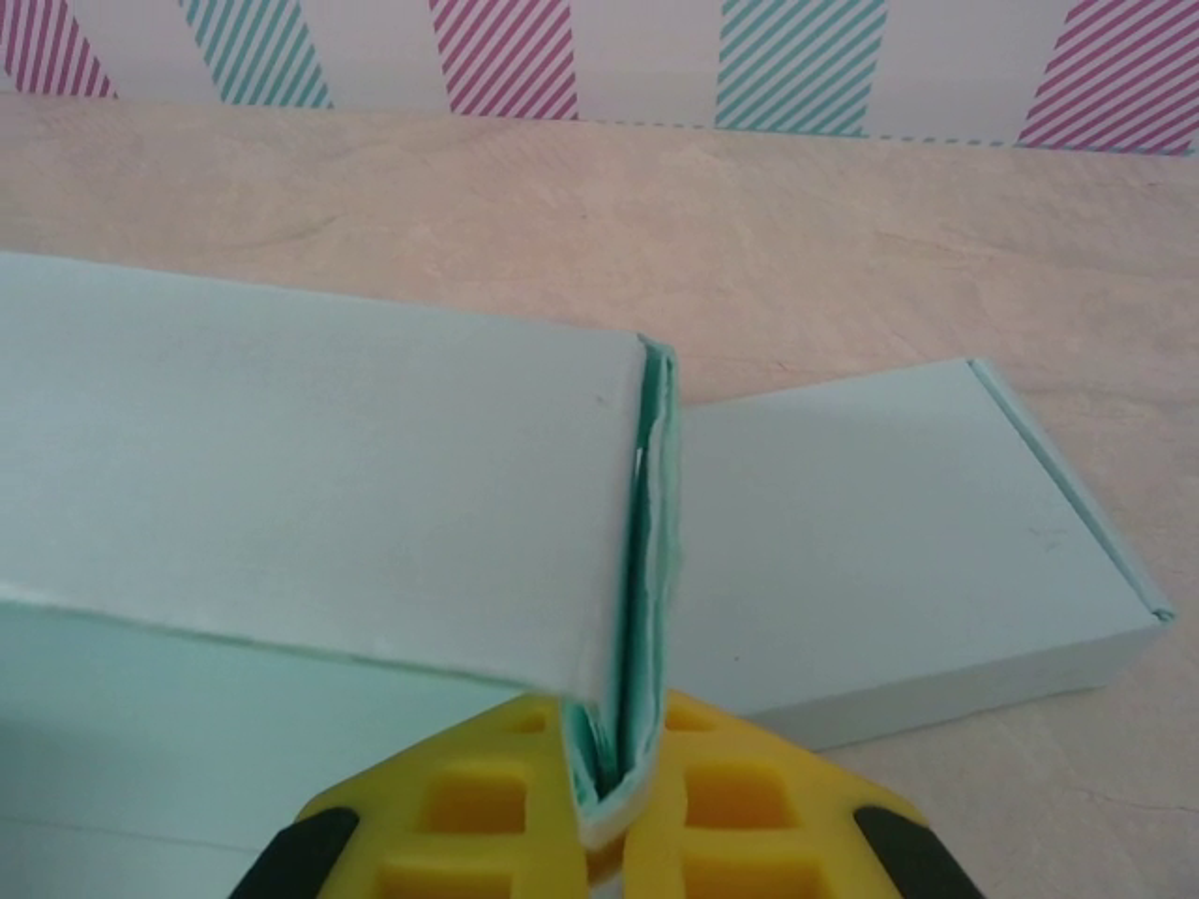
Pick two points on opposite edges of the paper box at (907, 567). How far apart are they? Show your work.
True span ≈ 10.8 cm
Edges: (872, 375), (935, 719)
Span in pixels = √((935 - 872)² + (719 - 375)²) = 350 px
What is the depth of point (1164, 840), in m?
0.19
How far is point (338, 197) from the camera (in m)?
0.42
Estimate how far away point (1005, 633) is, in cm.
18.9
